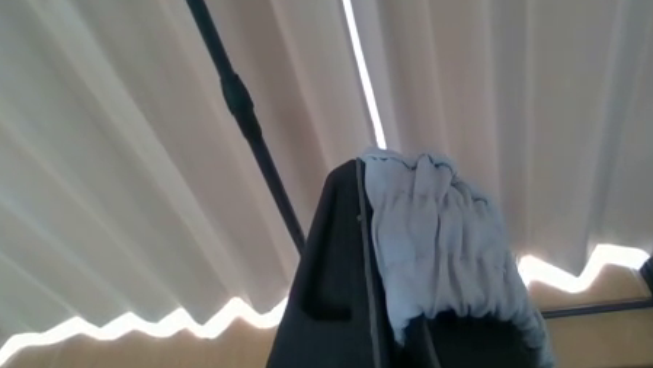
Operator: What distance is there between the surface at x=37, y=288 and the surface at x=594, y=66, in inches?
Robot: Roughly 55.0 inches in a straight line.
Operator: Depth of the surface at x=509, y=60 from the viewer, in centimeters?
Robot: The depth is 76.0 centimeters.
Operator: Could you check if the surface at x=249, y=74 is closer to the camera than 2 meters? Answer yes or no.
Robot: Yes.
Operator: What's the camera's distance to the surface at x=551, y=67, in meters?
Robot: About 0.773 meters from the camera.
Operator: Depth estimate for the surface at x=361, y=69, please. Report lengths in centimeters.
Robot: Looks like 77.4 centimeters.
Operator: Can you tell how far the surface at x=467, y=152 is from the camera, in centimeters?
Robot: Somewhere near 90.2 centimeters.
